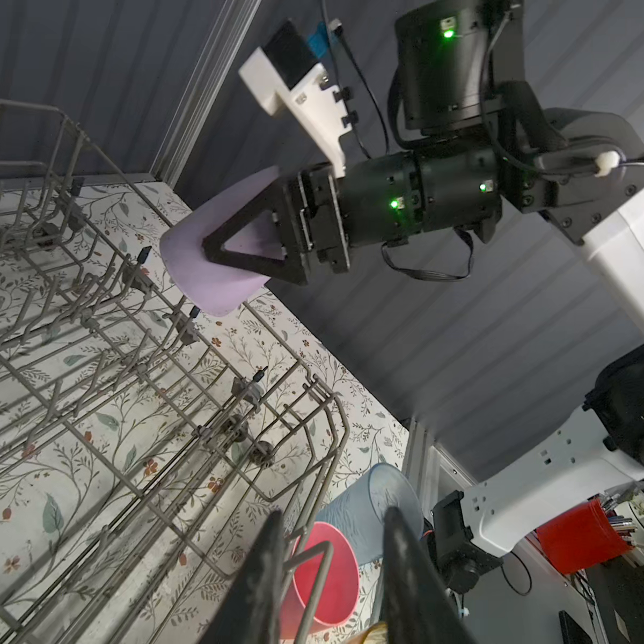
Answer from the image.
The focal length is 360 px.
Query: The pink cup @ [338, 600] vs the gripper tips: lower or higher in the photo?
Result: lower
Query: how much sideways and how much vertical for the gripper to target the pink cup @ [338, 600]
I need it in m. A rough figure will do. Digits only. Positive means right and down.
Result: [+0.01, +0.30]
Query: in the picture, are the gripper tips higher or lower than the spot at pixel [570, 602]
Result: higher
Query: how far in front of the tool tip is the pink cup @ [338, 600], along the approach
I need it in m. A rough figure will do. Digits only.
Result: 0.14
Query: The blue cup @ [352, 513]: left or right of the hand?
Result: right
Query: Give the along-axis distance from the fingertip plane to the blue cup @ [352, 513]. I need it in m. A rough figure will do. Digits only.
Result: 0.20
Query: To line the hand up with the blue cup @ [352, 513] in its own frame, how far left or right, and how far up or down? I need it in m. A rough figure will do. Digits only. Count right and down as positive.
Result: [+0.02, +0.26]
